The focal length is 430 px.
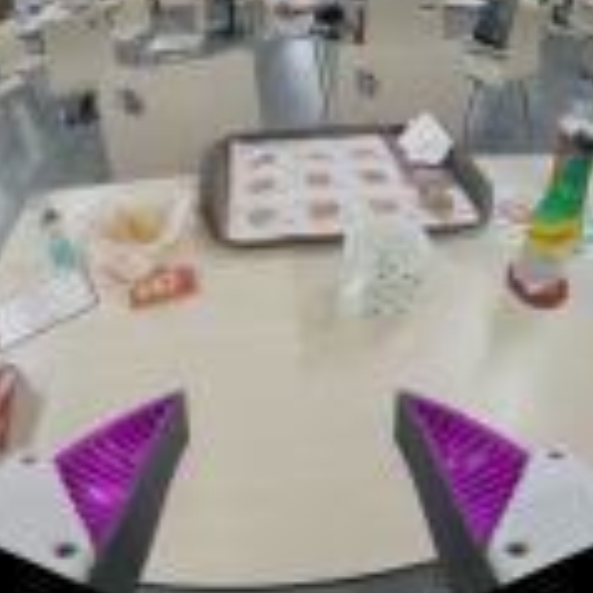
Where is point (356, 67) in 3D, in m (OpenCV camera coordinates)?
(0.125, -0.469, 0.804)

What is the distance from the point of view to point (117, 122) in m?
0.80

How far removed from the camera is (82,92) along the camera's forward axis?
1.69 m

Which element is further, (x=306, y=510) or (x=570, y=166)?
(x=570, y=166)

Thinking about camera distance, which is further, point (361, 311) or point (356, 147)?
point (356, 147)

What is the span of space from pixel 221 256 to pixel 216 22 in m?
4.32

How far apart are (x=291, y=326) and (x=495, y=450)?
0.37m

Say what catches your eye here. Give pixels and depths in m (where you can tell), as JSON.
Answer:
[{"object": "small clear cup", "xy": [386, 271]}, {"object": "round white table", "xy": [286, 406], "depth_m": 0.409}, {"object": "holder", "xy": [137, 221], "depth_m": 0.536}, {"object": "tray", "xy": [336, 181], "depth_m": 0.638}, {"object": "colourful bottle-like container", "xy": [550, 221], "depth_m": 0.414}]

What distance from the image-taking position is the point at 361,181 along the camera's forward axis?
63.6cm

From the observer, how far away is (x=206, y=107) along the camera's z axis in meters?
0.82

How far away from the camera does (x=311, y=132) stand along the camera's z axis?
29.02 inches

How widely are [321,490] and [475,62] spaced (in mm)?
2333

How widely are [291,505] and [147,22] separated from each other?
129.63 inches

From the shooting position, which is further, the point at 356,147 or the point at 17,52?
the point at 17,52

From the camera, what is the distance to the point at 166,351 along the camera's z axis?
17.75 inches

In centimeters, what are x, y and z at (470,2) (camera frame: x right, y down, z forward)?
(94.0, -151.9, 177.5)

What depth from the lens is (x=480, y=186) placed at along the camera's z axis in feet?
1.96

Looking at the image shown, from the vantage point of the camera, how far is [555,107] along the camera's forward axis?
2.65m
